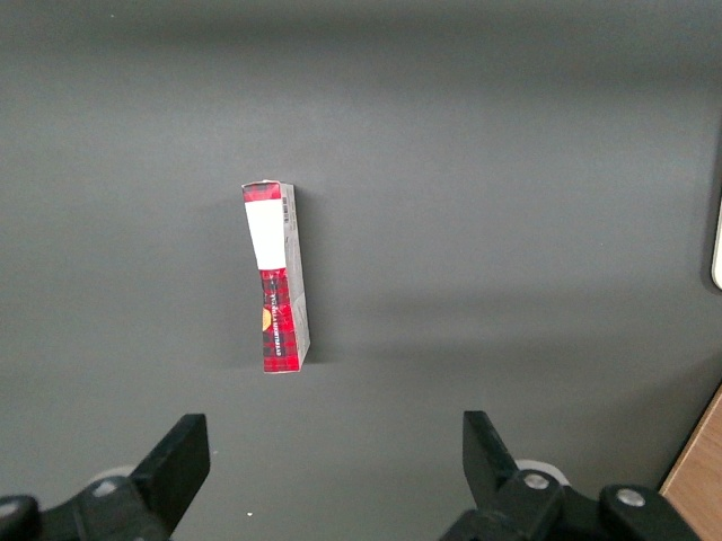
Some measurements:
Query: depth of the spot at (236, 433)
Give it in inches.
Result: 23.1 in
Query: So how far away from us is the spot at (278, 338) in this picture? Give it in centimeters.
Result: 47.2 cm
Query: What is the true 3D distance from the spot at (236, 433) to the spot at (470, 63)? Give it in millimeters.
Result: 548 mm
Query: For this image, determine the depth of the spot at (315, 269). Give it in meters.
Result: 0.544 m
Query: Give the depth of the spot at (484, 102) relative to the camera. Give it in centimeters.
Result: 50.3 cm
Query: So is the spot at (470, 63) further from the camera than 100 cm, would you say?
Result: no
